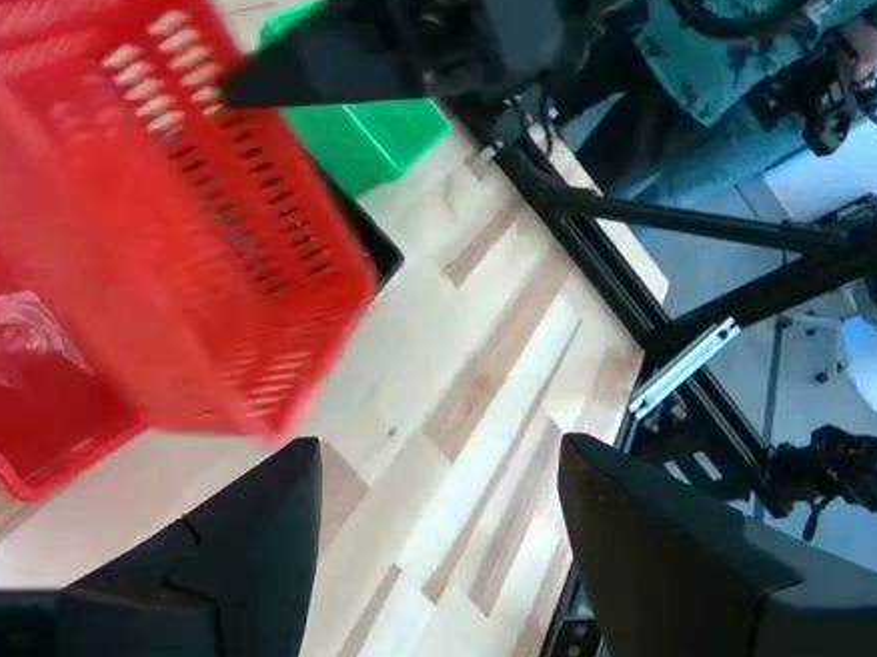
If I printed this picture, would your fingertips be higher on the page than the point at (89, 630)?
yes

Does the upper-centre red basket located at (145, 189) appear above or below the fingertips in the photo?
above

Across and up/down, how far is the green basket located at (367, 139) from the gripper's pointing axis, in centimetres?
left 2.1cm; up 4.0cm

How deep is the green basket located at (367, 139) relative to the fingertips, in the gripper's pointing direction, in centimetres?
42.3cm

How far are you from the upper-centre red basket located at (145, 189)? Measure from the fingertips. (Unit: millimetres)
215mm

